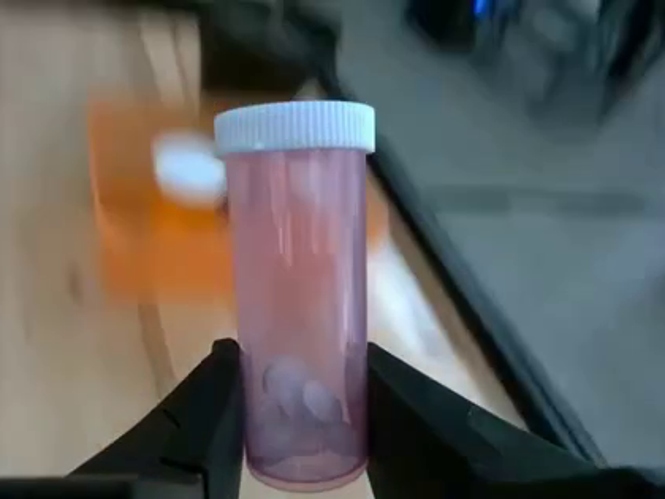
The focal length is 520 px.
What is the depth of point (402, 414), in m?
0.077
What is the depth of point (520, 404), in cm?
34.8
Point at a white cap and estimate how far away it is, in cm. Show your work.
Position in the image: (290, 125)
Edge pixels: (216, 129), (374, 125)
Span in the image = sqrt((374 - 216)^2 + (129 - 125)^2) = 158 px
Physical span ≈ 2.7 cm
Depth = focal length * physical span / span in the image = 520 * 2.7 / 158 = 8.9 cm
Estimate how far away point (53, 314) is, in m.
0.295
